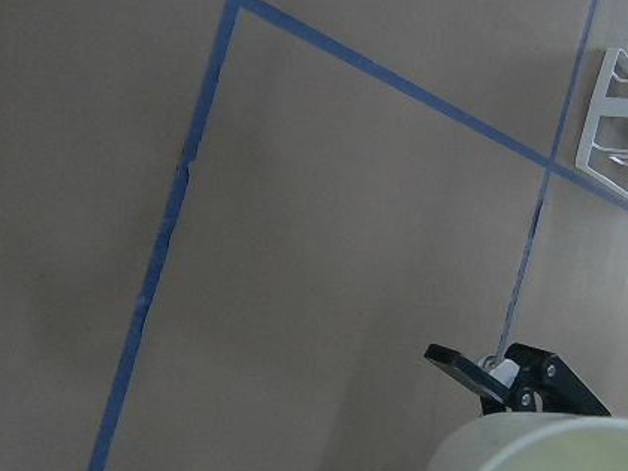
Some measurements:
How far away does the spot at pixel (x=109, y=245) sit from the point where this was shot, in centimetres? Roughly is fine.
It's 39 centimetres away.
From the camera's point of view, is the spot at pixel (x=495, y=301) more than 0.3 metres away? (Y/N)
Y
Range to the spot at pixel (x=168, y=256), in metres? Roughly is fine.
Roughly 0.41 metres.
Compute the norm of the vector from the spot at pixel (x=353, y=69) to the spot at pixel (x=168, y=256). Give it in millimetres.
Close to 181 millimetres.
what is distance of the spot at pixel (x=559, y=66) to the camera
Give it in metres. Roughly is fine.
Approximately 0.65 metres.
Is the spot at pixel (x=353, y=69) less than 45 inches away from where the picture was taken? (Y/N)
Y
